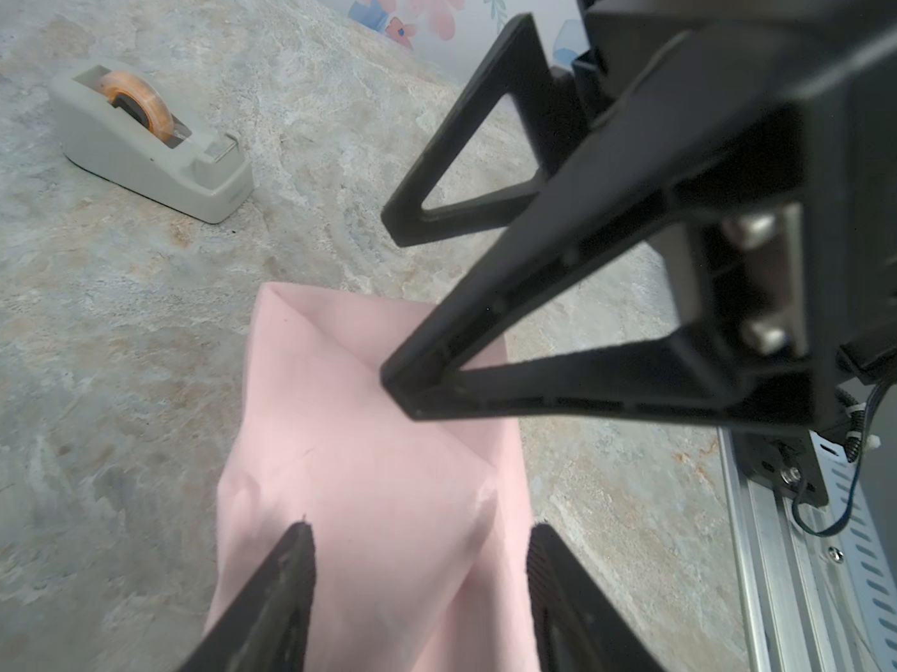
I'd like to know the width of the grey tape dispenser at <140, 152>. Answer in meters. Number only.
0.069
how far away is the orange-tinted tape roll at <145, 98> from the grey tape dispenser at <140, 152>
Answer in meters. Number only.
0.032
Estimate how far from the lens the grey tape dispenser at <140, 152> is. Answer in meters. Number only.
0.276
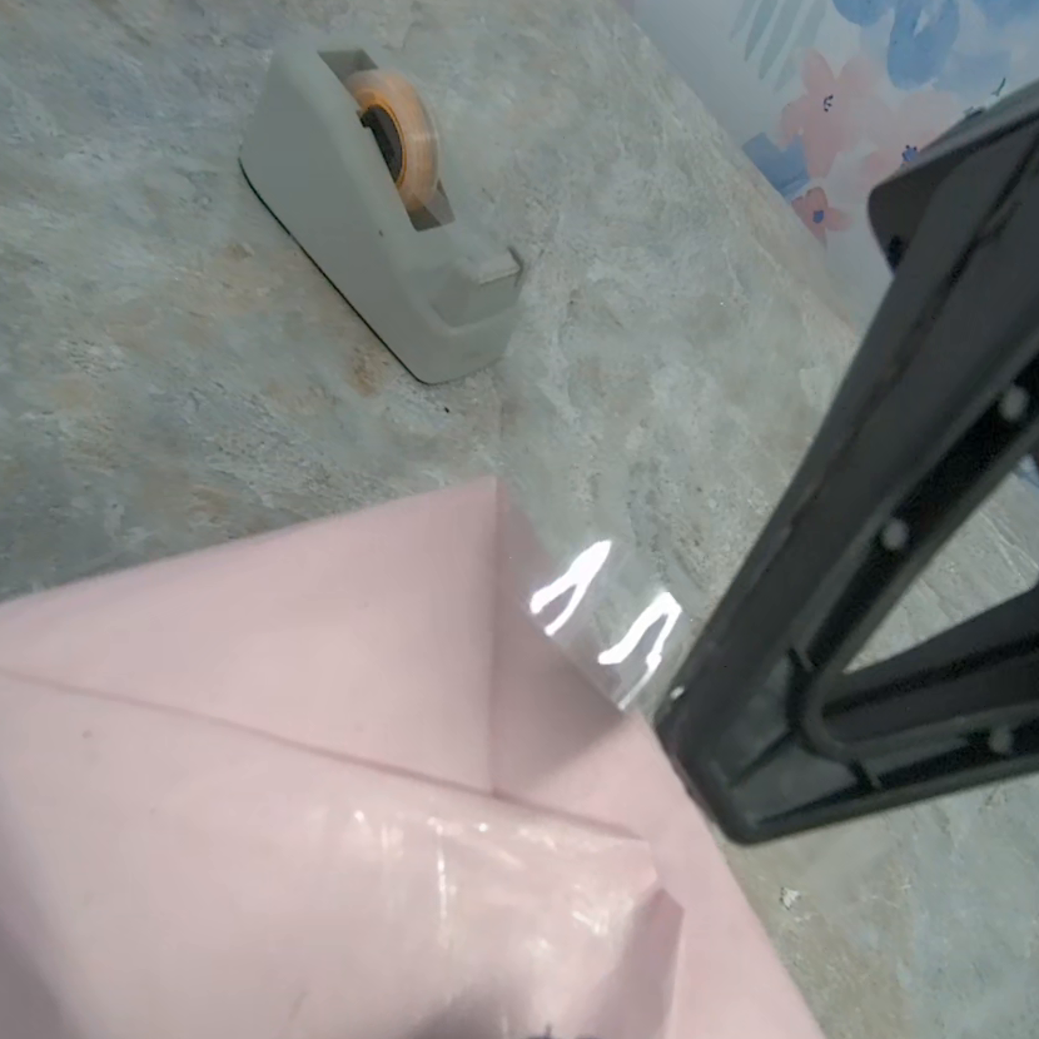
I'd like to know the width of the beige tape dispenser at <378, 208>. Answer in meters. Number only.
0.060
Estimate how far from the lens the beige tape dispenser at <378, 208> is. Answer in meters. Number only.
0.305
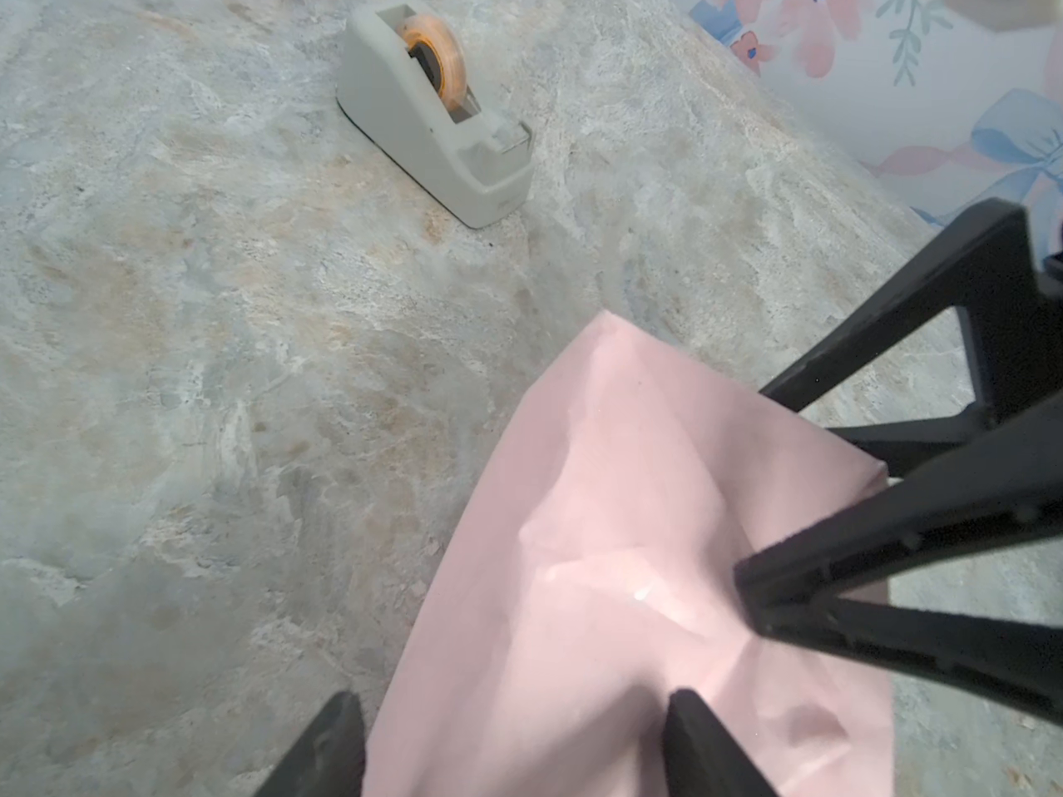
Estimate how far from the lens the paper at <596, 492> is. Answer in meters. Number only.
0.111
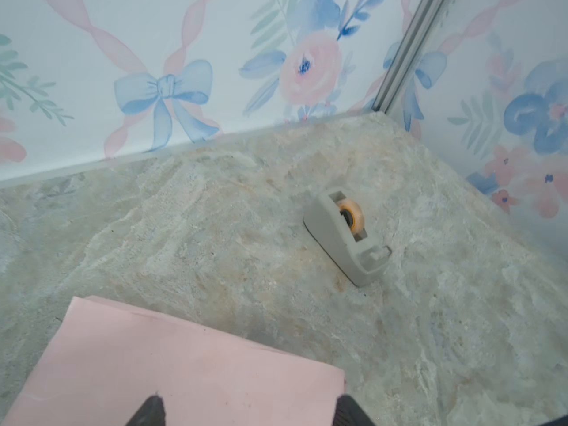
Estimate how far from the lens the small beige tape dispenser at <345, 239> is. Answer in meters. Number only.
0.366
